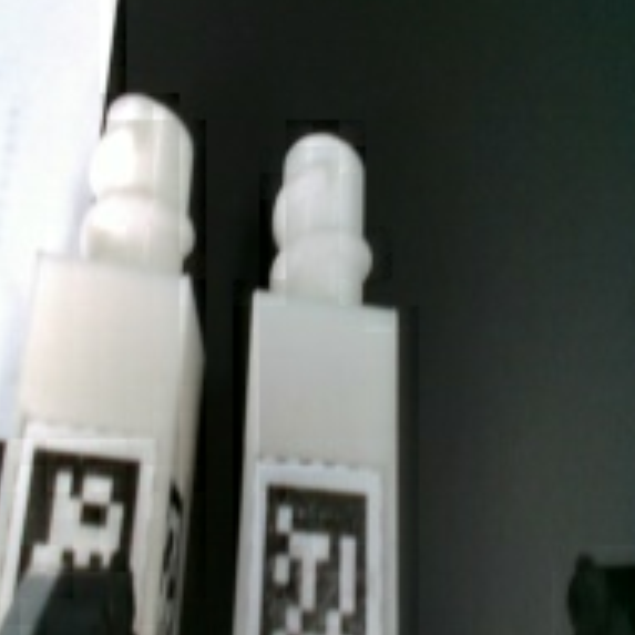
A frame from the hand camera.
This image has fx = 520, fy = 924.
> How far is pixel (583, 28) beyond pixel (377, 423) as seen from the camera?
Roughly 6.0 cm.
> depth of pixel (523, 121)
Roughly 16.1 cm.
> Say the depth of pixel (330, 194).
Roughly 12.5 cm.
